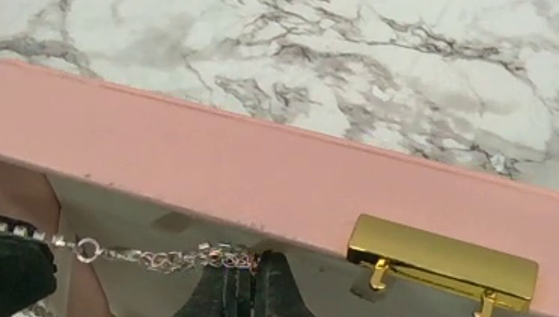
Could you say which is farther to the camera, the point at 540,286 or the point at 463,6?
the point at 463,6

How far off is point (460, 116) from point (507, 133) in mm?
30

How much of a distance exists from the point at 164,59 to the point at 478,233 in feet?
1.212

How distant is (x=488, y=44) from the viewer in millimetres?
437

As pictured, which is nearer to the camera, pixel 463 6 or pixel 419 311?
pixel 419 311

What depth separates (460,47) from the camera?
43.8 cm

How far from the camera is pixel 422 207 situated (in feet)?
0.429

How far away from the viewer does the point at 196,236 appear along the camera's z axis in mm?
145

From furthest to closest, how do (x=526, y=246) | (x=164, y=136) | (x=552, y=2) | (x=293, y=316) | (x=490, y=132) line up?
1. (x=552, y=2)
2. (x=490, y=132)
3. (x=164, y=136)
4. (x=526, y=246)
5. (x=293, y=316)

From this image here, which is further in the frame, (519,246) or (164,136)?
(164,136)

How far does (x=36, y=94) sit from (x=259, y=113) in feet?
0.925

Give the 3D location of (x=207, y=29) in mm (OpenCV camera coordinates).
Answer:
(-52, -92, 475)

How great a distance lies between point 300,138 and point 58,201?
61 mm

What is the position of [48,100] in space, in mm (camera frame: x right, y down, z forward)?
(-54, -13, 153)

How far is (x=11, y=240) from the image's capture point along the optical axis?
140 millimetres

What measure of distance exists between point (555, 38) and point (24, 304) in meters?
0.390

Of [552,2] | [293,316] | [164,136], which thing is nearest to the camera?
[293,316]

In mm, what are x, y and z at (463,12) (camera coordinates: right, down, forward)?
(127, -100, 452)

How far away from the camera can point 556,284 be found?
0.394ft

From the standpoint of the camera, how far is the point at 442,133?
1.335 ft

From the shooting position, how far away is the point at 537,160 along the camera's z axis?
390 millimetres

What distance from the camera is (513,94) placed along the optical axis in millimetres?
415

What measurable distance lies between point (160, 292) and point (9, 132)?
0.066m
